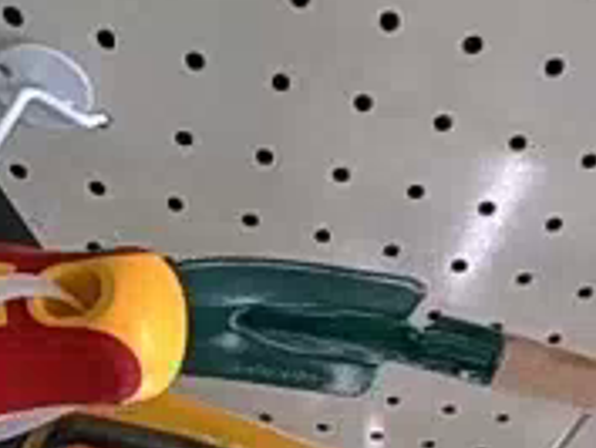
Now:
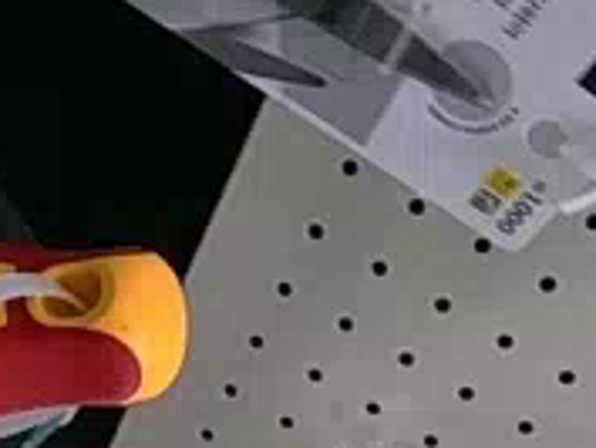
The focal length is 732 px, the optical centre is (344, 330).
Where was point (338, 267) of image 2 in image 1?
out of view
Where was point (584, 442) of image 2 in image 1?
out of view
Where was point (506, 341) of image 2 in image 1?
out of view
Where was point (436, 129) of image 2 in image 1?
out of view
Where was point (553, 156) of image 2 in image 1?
out of view
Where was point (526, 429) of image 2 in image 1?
out of view
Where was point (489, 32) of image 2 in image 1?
out of view
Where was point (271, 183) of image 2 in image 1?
out of view
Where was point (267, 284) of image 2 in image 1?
out of view
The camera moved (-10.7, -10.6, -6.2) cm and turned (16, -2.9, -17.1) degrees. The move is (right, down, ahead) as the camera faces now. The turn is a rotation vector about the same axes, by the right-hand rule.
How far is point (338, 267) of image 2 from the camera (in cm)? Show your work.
In image 1: out of view, so can't triangulate
Depth by eye ~ 29.3 cm
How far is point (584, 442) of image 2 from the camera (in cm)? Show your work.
In image 1: out of view, so can't triangulate
Depth by eye ~ 30.4 cm
